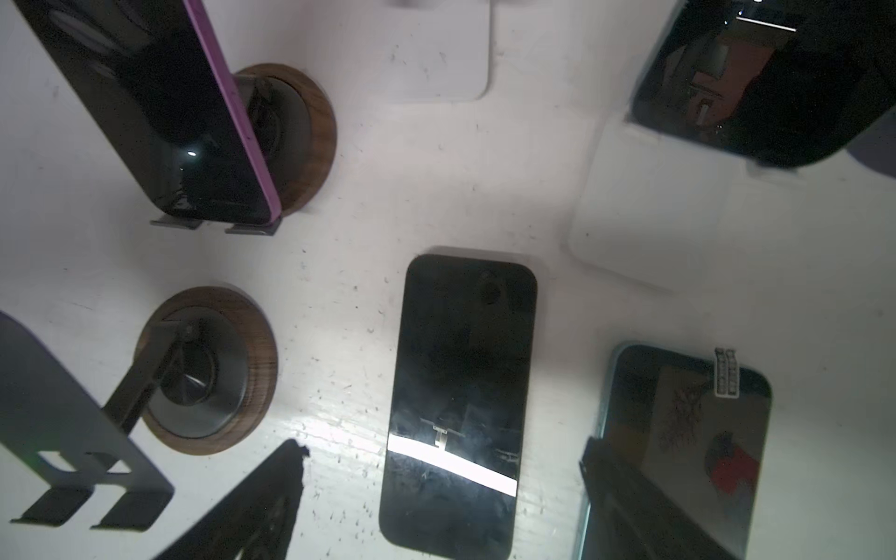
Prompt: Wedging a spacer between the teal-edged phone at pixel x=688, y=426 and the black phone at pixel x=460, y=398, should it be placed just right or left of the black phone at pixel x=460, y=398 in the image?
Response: right

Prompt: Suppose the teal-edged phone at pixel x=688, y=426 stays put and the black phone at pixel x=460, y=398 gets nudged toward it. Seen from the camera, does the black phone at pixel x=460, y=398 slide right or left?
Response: right

